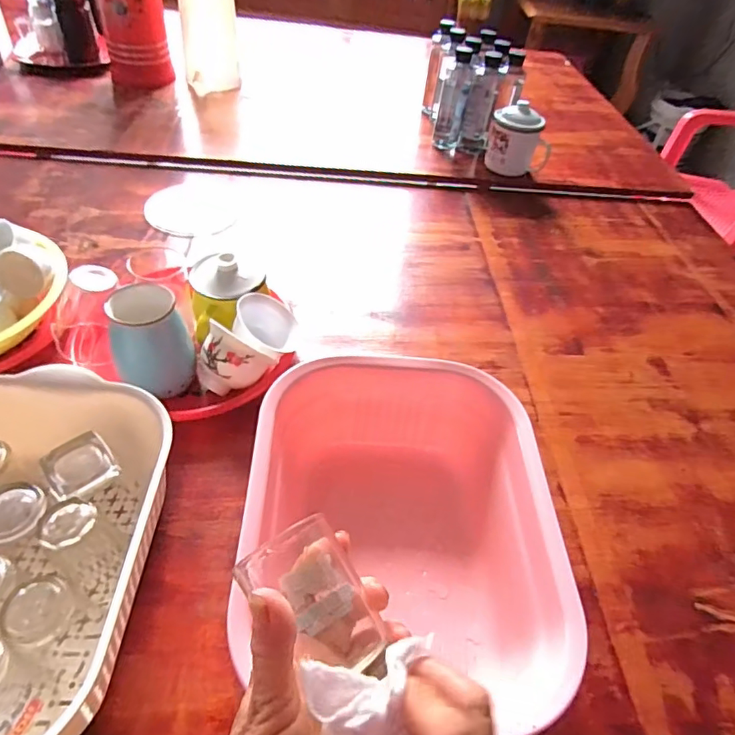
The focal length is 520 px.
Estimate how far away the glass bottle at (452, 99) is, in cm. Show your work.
Edges: (465, 45), (441, 151)
Actual size ≈ 21.8 cm
Size in the image = sqrt((465 - 441)^2 + (151 - 45)^2) = 109 px
Distance = focal length * actual size / size in the image = 520 * 21.8 / 109 = 104.0 cm
